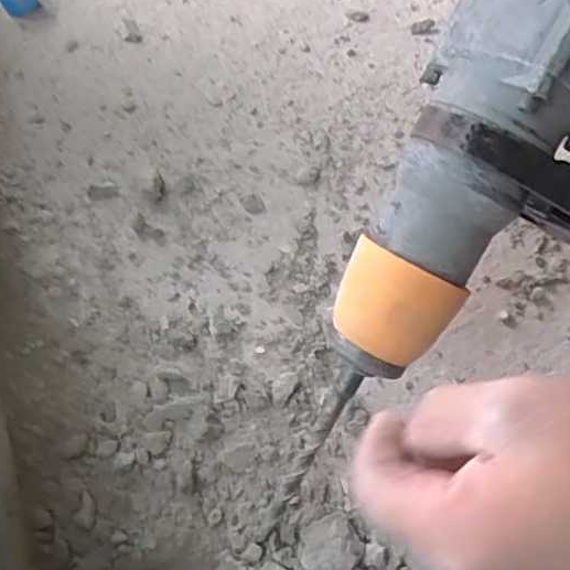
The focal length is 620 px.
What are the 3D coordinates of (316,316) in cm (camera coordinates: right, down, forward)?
(2.0, 1.9, 37.8)

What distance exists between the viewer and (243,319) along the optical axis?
1.256ft

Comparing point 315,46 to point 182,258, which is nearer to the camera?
point 182,258

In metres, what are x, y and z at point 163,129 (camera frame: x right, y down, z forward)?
(-0.090, -0.115, 0.454)

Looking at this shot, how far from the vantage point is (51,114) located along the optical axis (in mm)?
473

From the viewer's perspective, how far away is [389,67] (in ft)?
1.514

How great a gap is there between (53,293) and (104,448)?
4.26 inches

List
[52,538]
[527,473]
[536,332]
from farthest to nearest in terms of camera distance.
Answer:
[536,332], [52,538], [527,473]

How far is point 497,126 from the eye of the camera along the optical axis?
25.5 centimetres

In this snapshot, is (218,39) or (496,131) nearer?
(496,131)

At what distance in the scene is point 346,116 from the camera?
0.444m

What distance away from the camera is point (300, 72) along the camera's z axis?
0.467 meters

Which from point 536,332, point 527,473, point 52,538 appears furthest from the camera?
point 536,332

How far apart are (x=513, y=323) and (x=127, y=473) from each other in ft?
0.781

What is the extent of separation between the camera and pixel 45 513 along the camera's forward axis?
0.335 meters

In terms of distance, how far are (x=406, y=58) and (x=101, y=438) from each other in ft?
1.127

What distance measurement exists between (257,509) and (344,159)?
0.235 metres

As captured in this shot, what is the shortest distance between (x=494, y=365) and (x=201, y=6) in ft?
1.220

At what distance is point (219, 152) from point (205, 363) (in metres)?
0.157

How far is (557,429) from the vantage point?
0.635 ft

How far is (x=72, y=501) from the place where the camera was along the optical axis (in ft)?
1.109

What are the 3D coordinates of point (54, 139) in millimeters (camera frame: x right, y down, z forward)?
(-173, -109, 461)
